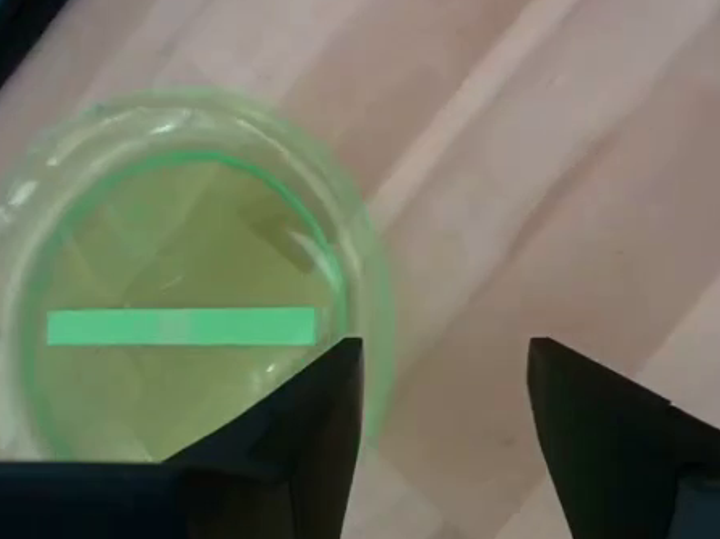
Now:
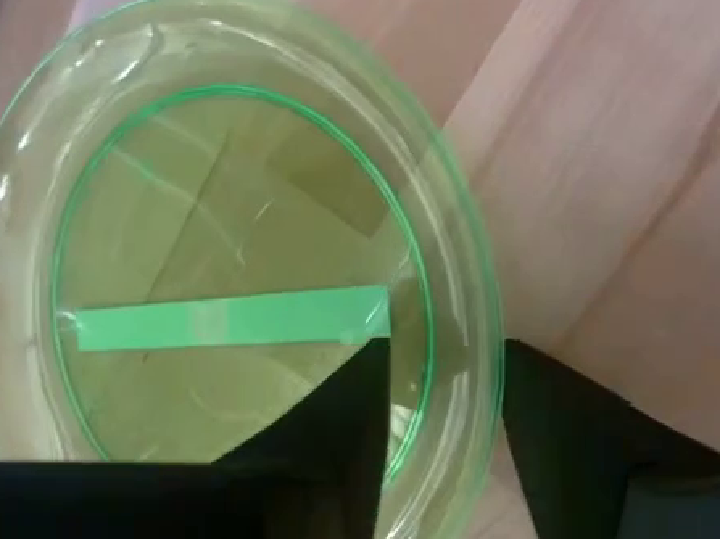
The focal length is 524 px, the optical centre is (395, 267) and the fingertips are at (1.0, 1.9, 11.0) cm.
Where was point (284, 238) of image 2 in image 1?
[242, 272]
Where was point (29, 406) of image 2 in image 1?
out of view
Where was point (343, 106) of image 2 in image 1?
[302, 183]
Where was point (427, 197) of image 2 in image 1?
[351, 247]
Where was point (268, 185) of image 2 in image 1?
[234, 228]
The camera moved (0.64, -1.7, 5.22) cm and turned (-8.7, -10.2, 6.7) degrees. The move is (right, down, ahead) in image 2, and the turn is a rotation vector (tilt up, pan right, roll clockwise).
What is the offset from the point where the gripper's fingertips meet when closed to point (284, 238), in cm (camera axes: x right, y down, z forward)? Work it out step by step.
Same point in image 1: (242, 272)
Lens distortion: small
With the camera's turn undone = (242, 272) rotated by (8.7, 10.2, -6.7) degrees = (335, 205)
Parallax in x = 335 − 284 = 51 px
Pixels from centre = 335 − 395 = -60 px
Depth = (focal length × move right − pixels from centre × move ahead) / parallax = (524 × 0.64 − (-60) × 5.22) / 51 = (335.36 − (-313.2)) / 51 = 648.56 / 51 = 12.7 cm
Right of the camera = (x − centre x) × depth / focal length = (284 − 395) × 12.7 / 524 = -2.7 cm
Down from the camera = (y − centre y) × depth / focal length = (238 − 267) × 12.7 / 524 = -0.7 cm
Offset = (right, down, depth) − fingertips = (-2.7, -0.7, 12.7) − (1.0, 1.9, 11.0) = (-3.7, -2.6, 1.7) cm
Between the fingers? no
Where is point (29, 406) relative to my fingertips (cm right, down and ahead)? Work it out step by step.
Same point in image 1: out of view, so can't triangulate
Estimated depth ≈ 16.4 cm
Right of the camera ≈ -11.6 cm
Down from the camera ≈ 4.4 cm
Offset = (right, down, depth) − fingertips = (-11.6, 4.4, 16.4) − (1.0, 1.9, 11.0) = (-12.6, 2.5, 5.4) cm
Between the fingers? no
